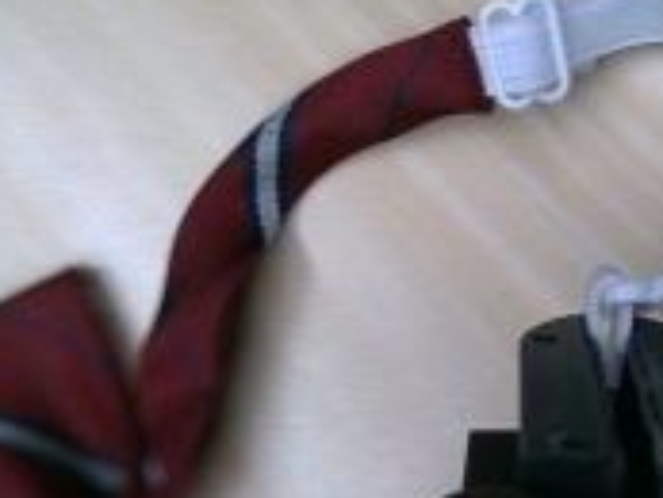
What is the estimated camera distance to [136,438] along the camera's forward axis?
0.495 feet

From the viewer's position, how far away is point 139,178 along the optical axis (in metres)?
0.157

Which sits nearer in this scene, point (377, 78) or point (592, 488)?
point (592, 488)

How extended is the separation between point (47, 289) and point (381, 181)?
0.059 metres

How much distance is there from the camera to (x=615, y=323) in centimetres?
10.4

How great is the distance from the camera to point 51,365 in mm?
153

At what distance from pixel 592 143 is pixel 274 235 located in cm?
5.6

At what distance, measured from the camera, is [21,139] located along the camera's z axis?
0.537 feet

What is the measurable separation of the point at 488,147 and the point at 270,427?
0.061m

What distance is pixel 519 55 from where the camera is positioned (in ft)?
0.411

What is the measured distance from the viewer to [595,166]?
0.134 m

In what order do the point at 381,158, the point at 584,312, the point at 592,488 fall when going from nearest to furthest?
1. the point at 592,488
2. the point at 584,312
3. the point at 381,158

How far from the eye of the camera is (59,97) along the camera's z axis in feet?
0.531

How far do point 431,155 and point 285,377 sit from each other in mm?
45

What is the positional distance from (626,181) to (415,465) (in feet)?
0.195

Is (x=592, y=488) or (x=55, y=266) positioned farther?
(x=55, y=266)

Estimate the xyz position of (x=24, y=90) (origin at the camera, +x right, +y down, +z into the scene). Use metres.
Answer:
(-0.052, -0.027, 0.164)

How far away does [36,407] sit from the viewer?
0.500 ft

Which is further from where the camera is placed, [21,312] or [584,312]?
[21,312]

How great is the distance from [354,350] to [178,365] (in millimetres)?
29

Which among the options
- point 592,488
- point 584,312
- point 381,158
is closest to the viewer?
point 592,488

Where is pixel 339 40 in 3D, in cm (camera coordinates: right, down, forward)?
(0.2, -3.5, 14.8)

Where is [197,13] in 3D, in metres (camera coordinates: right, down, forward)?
(-0.022, -0.040, 0.156)
